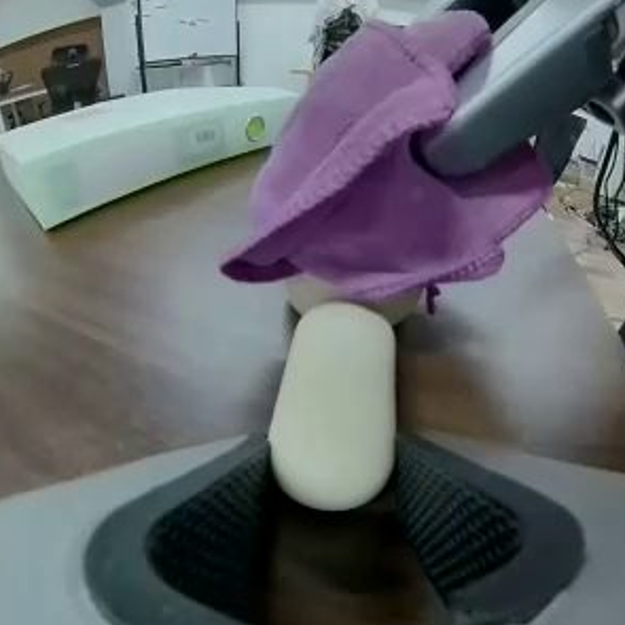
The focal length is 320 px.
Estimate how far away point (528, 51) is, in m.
0.07
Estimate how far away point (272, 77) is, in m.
2.78
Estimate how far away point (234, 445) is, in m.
0.09
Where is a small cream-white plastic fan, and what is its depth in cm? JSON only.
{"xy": [337, 405], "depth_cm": 9.7}
